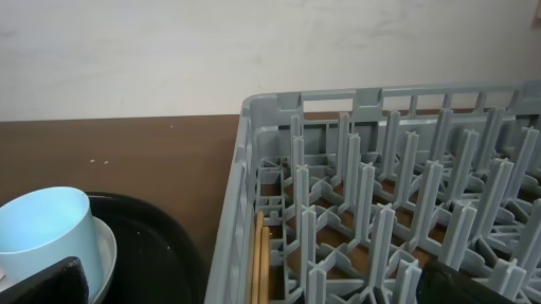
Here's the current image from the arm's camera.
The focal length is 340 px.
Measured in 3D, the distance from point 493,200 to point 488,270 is 59 millimetres.
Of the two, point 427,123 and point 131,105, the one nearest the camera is point 427,123.
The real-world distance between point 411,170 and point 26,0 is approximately 650 millimetres.
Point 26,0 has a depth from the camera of 551 millimetres.
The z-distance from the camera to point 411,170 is 354 millimetres.
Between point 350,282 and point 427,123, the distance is 250 millimetres.
